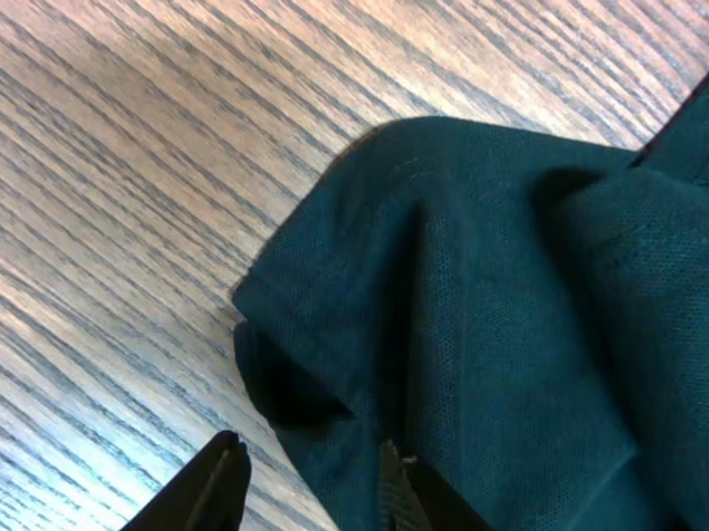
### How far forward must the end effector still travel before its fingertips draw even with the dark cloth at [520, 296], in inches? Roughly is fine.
about 2 in

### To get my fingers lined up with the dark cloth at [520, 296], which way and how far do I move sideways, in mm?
56 mm right

